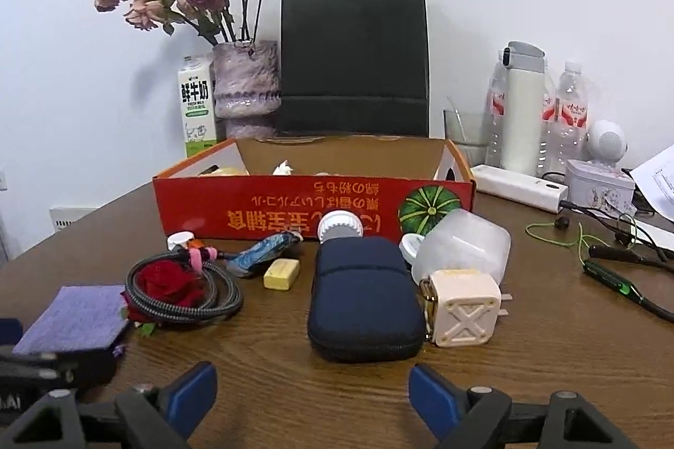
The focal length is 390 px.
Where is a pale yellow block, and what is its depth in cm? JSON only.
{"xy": [283, 273], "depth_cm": 31.2}
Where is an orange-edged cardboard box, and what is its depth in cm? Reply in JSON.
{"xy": [399, 183], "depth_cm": 33.3}
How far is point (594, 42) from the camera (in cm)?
47.5
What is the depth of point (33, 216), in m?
1.217
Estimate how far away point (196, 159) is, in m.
0.469
